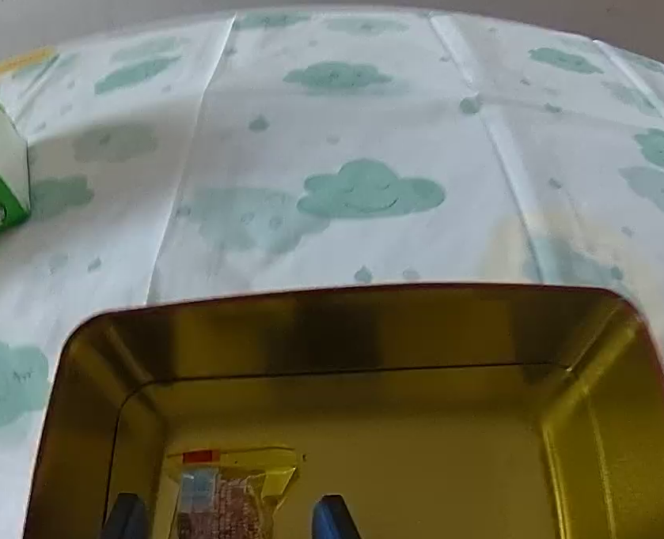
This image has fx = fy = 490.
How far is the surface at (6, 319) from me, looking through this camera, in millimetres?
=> approximately 192 millimetres
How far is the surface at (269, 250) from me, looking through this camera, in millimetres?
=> approximately 210 millimetres
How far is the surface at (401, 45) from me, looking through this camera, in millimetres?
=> approximately 344 millimetres
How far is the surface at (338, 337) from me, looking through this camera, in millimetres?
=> approximately 148 millimetres
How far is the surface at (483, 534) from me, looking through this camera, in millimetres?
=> approximately 134 millimetres
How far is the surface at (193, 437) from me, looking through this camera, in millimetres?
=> approximately 154 millimetres
